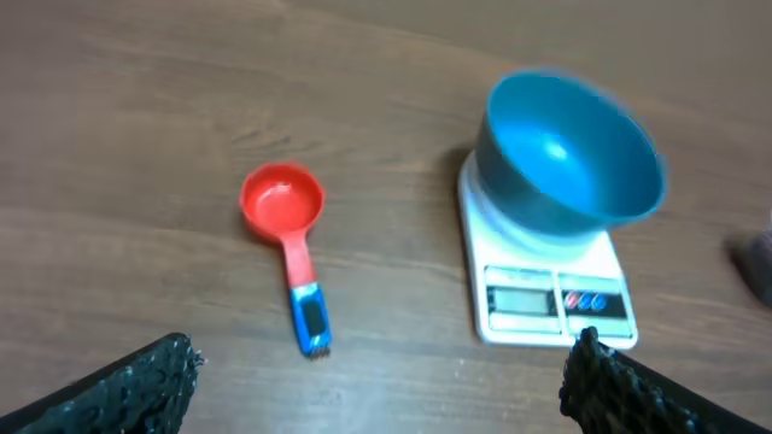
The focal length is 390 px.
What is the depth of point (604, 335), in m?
0.336
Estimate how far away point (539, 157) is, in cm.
40.3
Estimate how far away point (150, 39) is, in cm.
40.9
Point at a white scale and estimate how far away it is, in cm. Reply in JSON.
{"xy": [548, 279], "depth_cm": 34.5}
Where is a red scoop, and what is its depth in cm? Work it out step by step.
Pixel: (282, 192)
Edge pixels: (267, 238), (324, 199)
Size in the image = √((324 - 267)² + (238 - 199)²) = 69 px
Real size ≈ 5.5 cm
Distance = focal length × real size / size in the image = 390 × 5.5 / 69 = 31.1 cm
